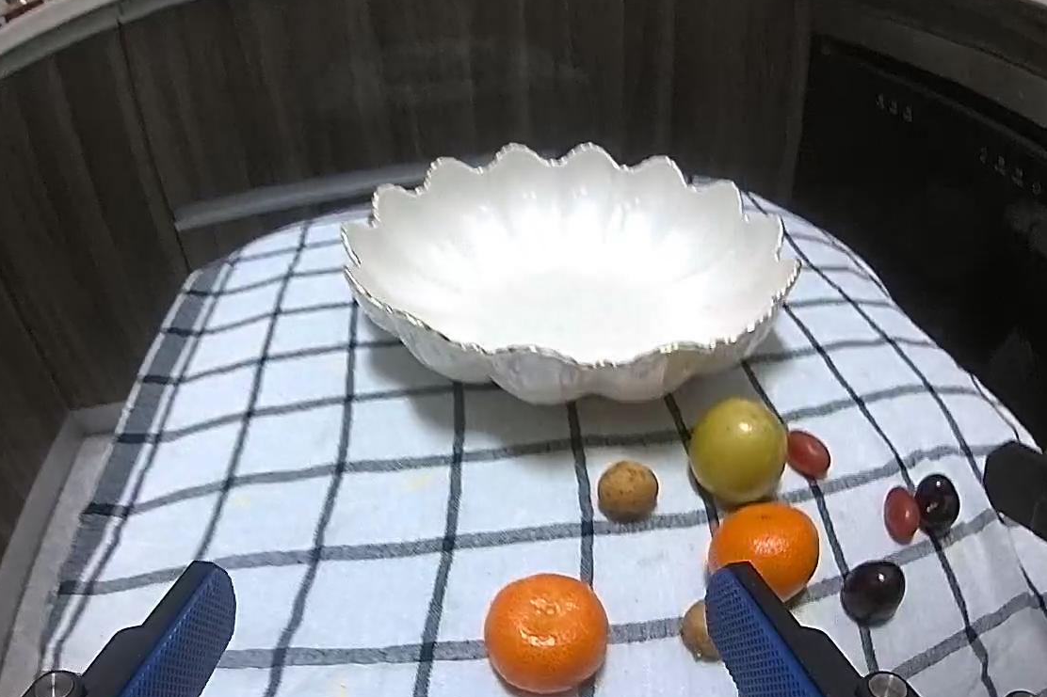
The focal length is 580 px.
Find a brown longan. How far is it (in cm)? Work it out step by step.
Pixel: (625, 490)
Edge pixels: (622, 523), (632, 461)
Size in the image = sqrt((632 - 622)^2 + (523 - 461)^2) = 63 px
Actual size: about 2.8 cm
Distance from the camera = focal length * actual size / size in the image = 580 * 2.8 / 63 = 25.8 cm
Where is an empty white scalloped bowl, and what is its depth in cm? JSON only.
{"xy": [563, 273], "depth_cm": 41.8}
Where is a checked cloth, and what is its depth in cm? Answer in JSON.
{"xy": [336, 504], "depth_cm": 27.4}
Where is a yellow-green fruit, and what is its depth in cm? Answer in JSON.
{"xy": [736, 451], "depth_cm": 23.6}
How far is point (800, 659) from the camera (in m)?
0.07
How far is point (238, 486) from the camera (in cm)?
28.4
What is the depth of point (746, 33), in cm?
66.5
